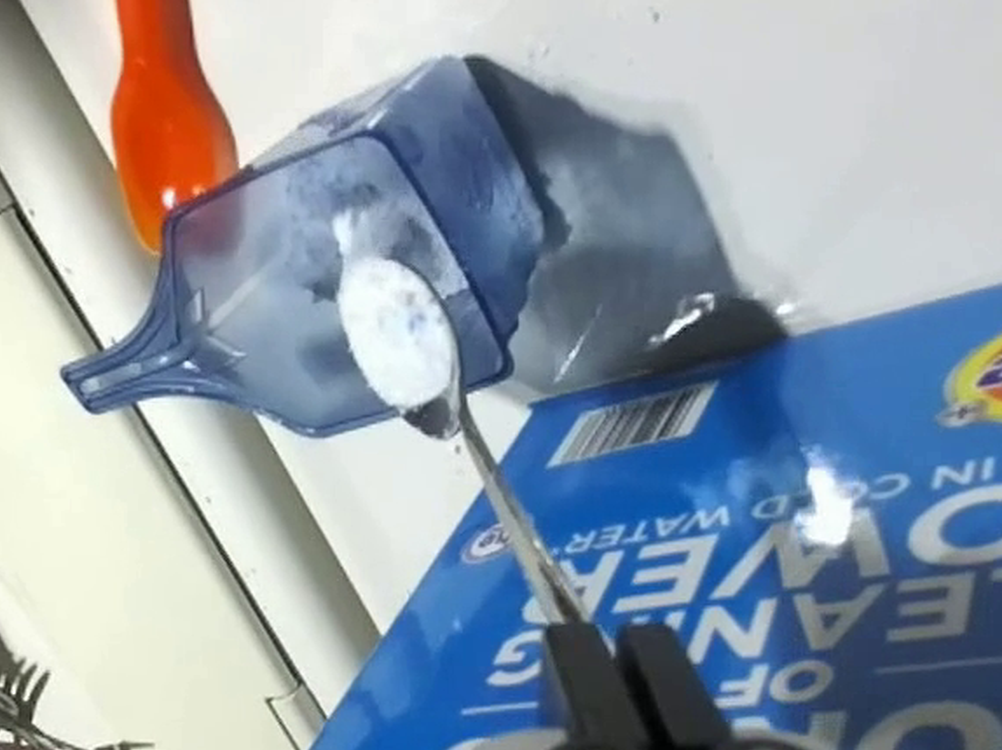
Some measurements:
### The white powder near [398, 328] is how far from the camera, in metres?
Approximately 0.271 metres

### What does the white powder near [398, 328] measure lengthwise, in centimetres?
Approximately 4.4 centimetres

